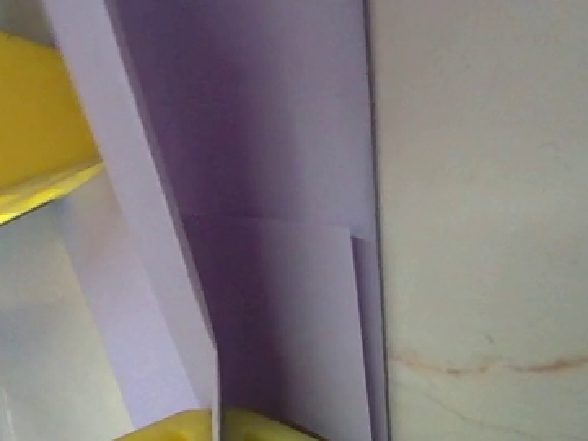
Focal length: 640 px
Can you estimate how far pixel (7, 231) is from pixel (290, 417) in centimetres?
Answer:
approx. 12.8 cm
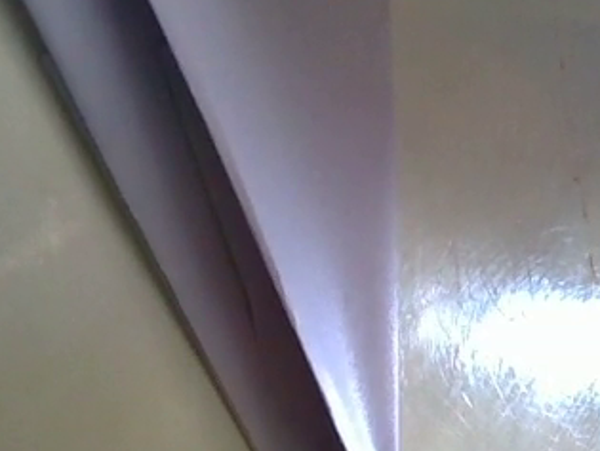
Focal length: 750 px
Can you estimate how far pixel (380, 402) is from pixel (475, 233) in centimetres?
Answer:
approx. 3.0 cm
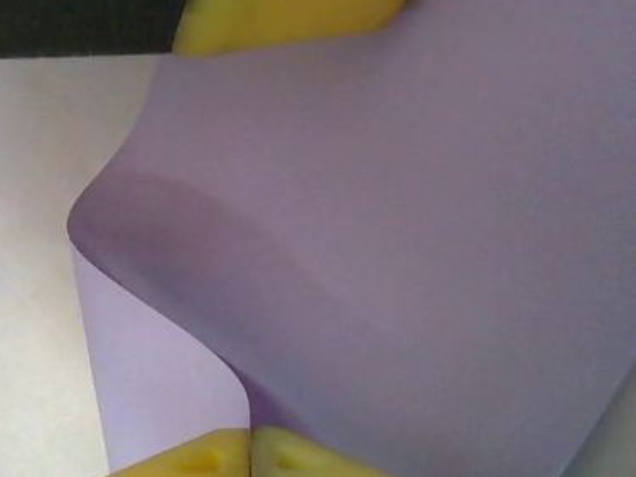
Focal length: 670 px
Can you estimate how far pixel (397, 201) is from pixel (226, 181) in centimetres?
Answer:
approx. 3.4 cm
